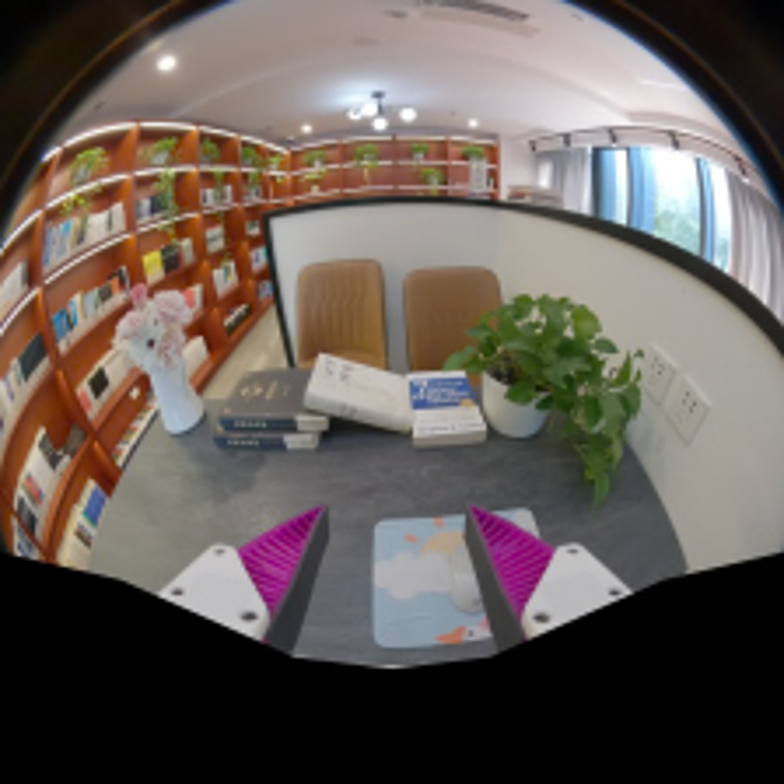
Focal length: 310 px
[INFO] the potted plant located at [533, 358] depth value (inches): 14.8
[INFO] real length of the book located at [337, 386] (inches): 7.6
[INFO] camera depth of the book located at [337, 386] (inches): 23.0
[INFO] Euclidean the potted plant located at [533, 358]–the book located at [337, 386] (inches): 14.2
